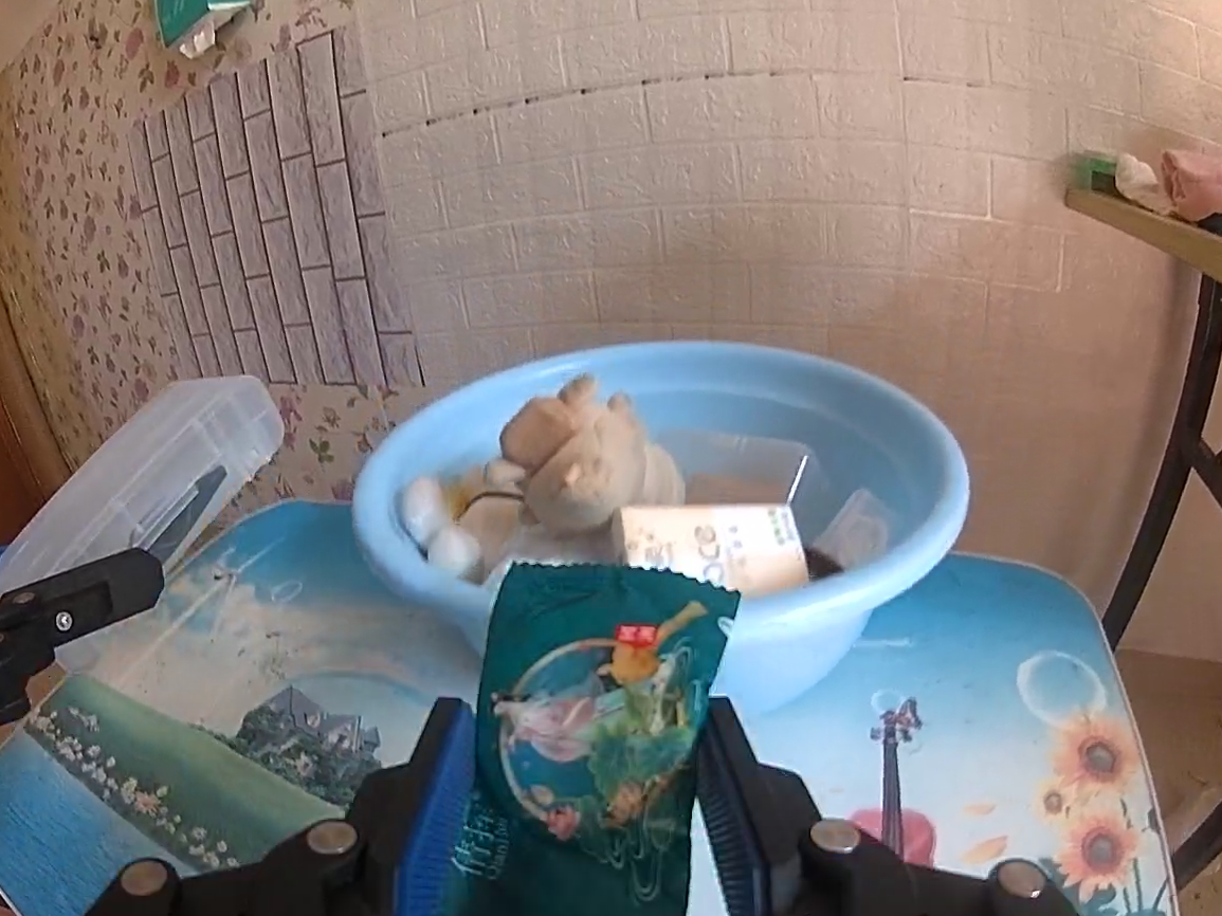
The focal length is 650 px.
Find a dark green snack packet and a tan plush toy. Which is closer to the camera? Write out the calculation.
Dark green snack packet: pixel (569, 877), depth ≈ 10.2 cm
Tan plush toy: pixel (587, 457), depth ≈ 20.5 cm
Depths: 10.2 < 20.5
Closer to the camera: dark green snack packet
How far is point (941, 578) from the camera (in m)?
0.310
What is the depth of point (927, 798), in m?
0.206
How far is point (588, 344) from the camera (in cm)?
83.5
